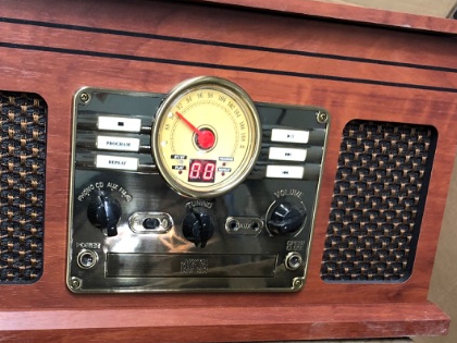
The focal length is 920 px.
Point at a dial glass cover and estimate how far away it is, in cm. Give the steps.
Location: (206, 136)
Endpoints: (192, 196), (219, 78)
Size in the image = sqrt((219 - 192)^2 + (196 - 78)^2) = 121 px
Actual size: about 8.7 cm
Distance from the camera = focal length * actual size / size in the image = 920 * 8.7 / 121 = 66.1 cm
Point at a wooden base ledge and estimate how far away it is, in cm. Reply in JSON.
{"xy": [134, 329], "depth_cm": 68.6}
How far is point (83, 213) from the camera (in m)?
0.66
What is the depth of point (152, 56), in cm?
64.0
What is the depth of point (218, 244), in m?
0.70
